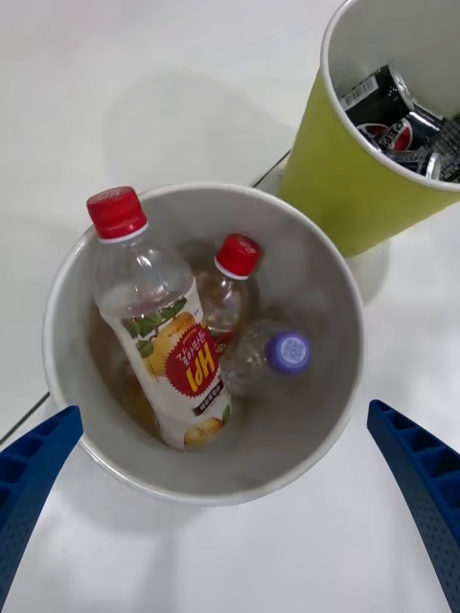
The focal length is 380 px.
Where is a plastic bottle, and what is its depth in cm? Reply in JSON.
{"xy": [157, 309], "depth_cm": 23.9}
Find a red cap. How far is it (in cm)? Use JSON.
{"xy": [112, 214], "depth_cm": 22.8}
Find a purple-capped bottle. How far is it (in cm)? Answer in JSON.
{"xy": [265, 356], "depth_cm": 28.1}
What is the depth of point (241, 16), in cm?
58.4
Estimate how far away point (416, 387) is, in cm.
49.4
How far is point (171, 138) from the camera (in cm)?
51.9
